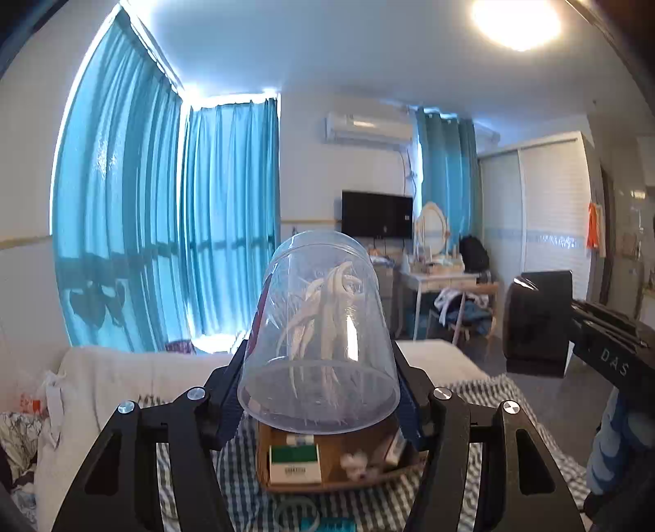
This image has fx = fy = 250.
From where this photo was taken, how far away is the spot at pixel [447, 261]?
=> ~218.3 cm
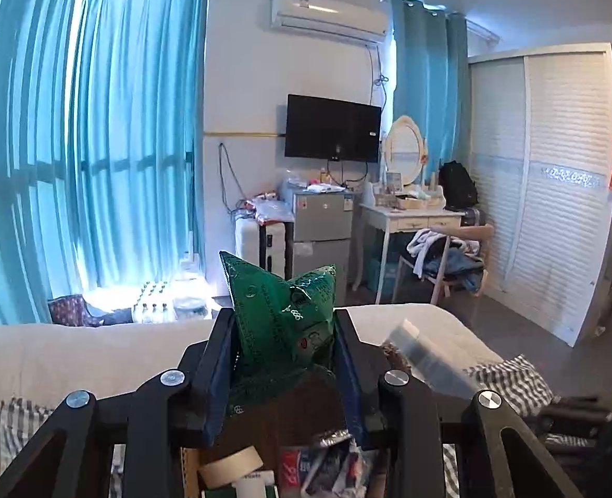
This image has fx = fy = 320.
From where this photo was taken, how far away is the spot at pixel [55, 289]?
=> ~146.0 cm
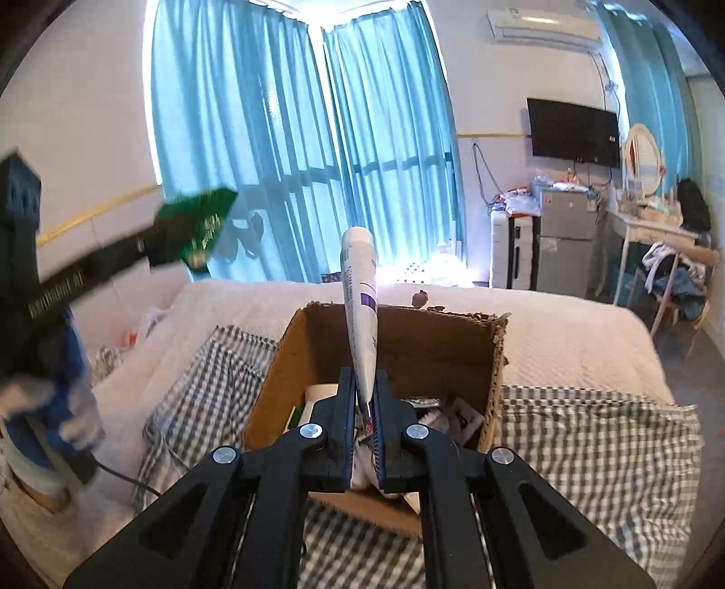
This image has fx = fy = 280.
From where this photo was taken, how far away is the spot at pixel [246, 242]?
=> ~120.8 cm
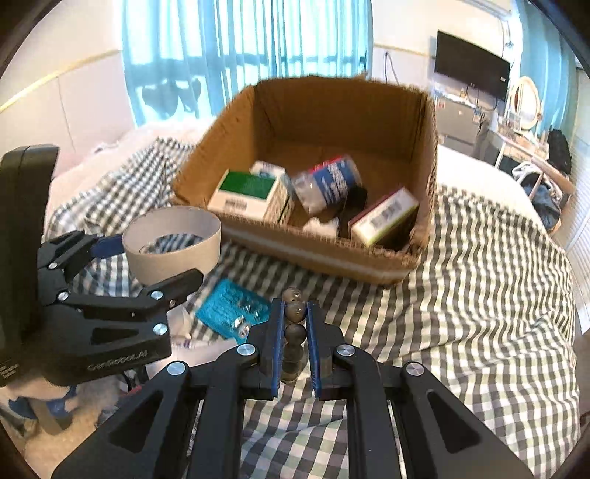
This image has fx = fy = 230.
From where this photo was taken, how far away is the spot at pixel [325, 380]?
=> ~6.6 cm
